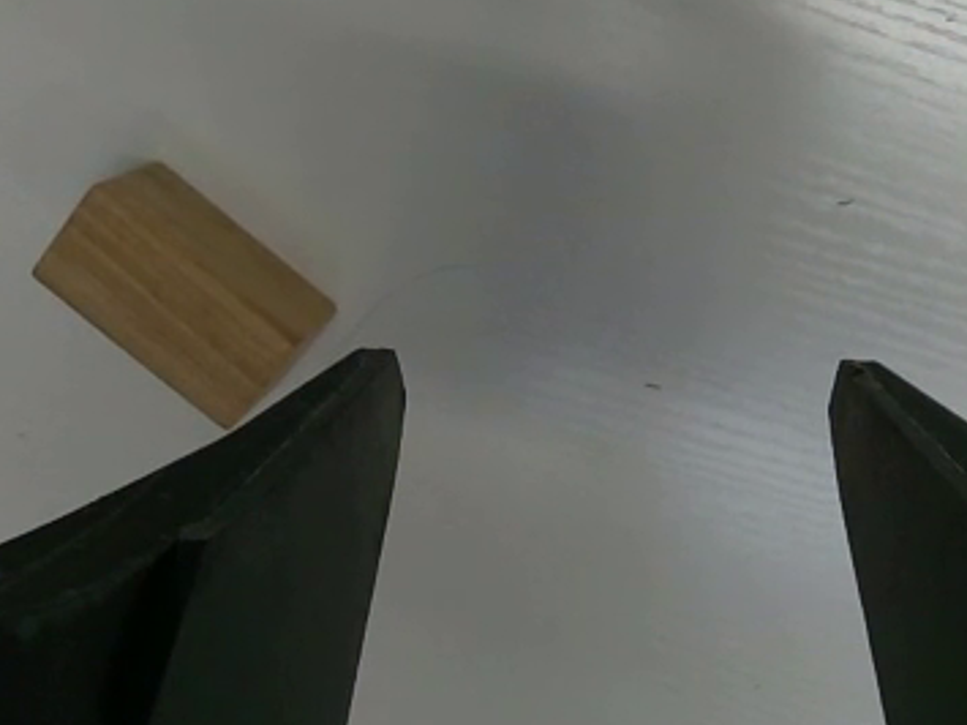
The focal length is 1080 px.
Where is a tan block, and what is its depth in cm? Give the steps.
Position in the image: (178, 290)
Edges: (79, 204), (285, 370)
Size in the image = √((285 − 79)² + (370 − 204)²) = 265 px
Real size ≈ 6.0 cm
Depth = focal length × real size / size in the image = 1080 × 6.0 / 265 = 24.5 cm
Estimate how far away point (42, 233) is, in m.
0.276
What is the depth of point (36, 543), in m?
0.084
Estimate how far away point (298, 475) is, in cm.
10.5
